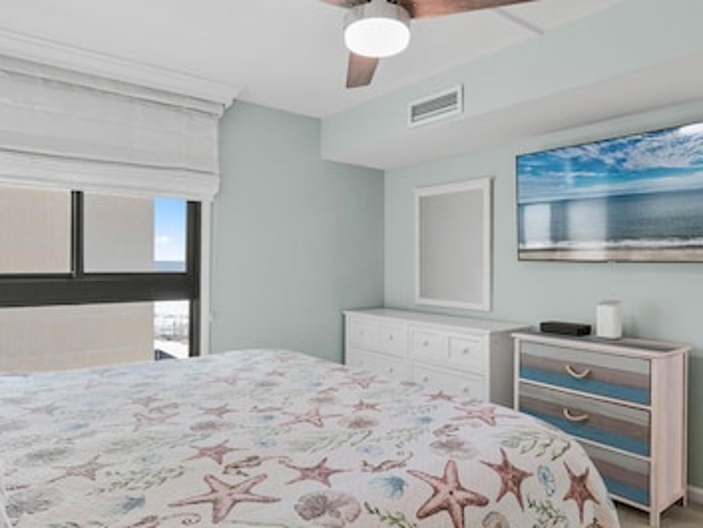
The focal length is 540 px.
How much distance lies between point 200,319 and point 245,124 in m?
1.43

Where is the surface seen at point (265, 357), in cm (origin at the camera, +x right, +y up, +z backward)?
(-44, -48, -273)

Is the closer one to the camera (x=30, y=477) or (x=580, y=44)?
(x=30, y=477)

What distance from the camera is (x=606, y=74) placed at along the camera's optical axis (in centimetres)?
246

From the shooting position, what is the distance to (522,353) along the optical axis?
10.3ft

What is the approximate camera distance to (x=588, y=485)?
5.17ft

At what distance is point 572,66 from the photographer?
102 inches

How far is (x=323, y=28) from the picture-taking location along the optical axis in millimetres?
2720

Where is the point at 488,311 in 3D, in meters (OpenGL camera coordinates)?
(0.99, -0.35, -3.88)

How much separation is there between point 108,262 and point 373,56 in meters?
2.28

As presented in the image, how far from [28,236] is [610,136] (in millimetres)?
3511

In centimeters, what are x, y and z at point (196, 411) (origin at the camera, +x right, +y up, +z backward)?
(-53, -51, -184)

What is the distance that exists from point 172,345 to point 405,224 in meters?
2.09

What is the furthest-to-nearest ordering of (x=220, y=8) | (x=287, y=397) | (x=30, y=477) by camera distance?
(x=220, y=8), (x=287, y=397), (x=30, y=477)

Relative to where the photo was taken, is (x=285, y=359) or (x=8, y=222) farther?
(x=8, y=222)

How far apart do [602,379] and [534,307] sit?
0.89 metres

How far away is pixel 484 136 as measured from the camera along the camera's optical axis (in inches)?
139

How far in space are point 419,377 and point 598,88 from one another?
2.17m

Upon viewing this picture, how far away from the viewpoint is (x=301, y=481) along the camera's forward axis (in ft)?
4.11

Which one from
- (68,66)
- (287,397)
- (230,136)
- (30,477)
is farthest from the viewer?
(230,136)

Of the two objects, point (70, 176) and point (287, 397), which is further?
point (70, 176)

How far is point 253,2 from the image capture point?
97.0 inches

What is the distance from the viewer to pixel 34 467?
1.35 m
